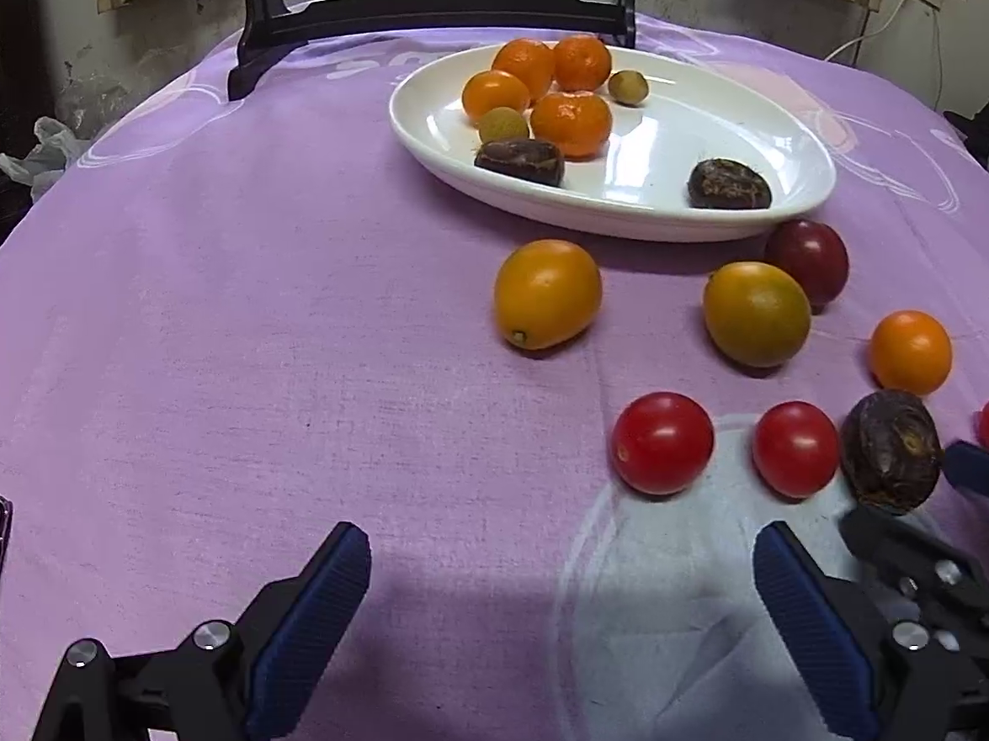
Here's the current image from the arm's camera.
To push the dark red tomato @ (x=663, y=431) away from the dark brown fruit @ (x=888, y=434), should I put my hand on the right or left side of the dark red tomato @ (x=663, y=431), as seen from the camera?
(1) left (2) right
2
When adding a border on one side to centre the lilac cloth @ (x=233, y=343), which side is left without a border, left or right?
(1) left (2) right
2
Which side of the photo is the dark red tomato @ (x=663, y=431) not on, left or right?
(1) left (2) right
1
